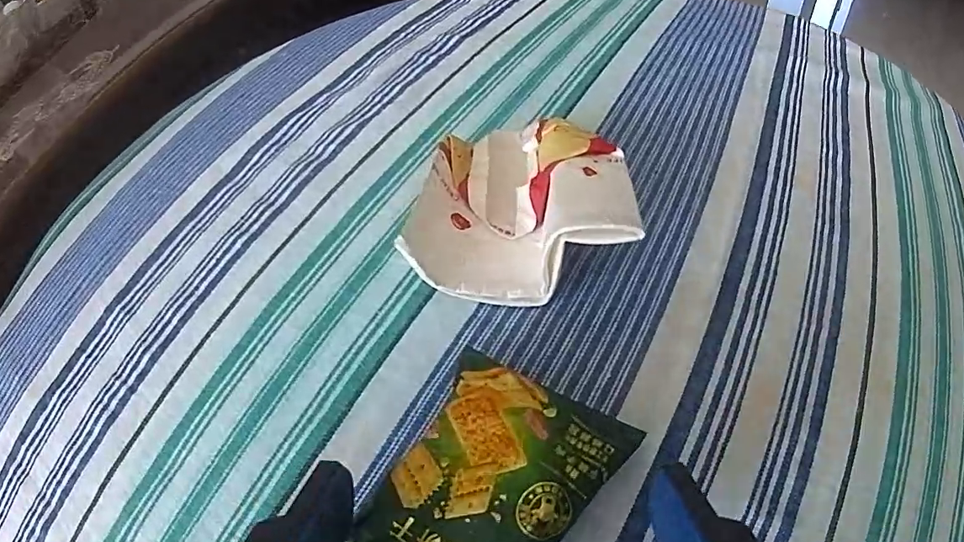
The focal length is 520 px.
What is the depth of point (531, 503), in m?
0.110
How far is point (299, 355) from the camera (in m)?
0.150
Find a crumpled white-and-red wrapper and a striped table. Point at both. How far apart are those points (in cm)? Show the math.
Crumpled white-and-red wrapper: pixel (521, 206), depth ≈ 16.2 cm
Striped table: pixel (803, 252), depth ≈ 16.4 cm
Difference across the image ≈ 10.4 cm
Depth difference = 16.4 − 16.2 = 0.2 cm
Straight-line distance = √(difference across the image² + depth difference²) = √(10.4² + 0.2²) = 10.4 cm
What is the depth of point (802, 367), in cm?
14.1
